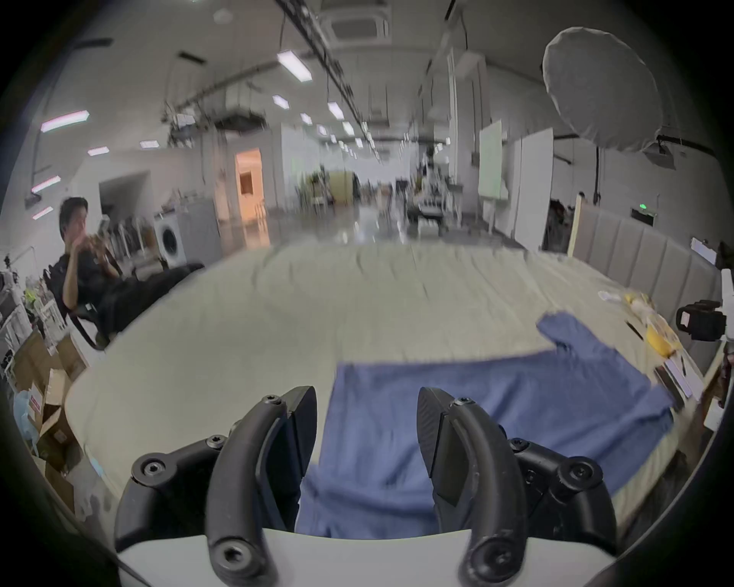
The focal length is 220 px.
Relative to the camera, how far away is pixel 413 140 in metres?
5.996

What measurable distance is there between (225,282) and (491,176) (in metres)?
4.317

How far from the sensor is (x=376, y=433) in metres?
0.244

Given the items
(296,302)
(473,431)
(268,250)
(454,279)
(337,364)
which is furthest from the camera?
(268,250)

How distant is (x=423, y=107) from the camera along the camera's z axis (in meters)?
5.325

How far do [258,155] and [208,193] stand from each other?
6.673 feet

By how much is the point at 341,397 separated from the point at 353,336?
14.6 centimetres

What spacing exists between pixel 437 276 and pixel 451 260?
189 mm

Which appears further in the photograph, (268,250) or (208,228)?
(208,228)

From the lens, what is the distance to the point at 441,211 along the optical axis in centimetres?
387.4

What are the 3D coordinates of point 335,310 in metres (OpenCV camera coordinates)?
(-0.076, 0.037, 0.507)

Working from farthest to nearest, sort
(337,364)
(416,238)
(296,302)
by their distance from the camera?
(416,238) > (296,302) > (337,364)

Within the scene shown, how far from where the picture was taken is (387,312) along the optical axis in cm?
49.7

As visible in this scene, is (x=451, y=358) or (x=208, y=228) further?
(x=208, y=228)

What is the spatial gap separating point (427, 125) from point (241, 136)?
6.202 metres

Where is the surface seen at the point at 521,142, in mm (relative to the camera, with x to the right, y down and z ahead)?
(2436, -2406, 2297)

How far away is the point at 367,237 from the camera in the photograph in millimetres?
3489

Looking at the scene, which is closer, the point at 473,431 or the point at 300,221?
the point at 473,431

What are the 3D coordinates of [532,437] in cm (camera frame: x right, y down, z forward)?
(23.2, 20.1, 20.2)

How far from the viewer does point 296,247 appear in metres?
1.011

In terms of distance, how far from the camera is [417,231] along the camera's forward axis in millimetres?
3693

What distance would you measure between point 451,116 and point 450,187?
3147 mm

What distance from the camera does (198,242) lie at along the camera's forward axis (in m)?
1.832
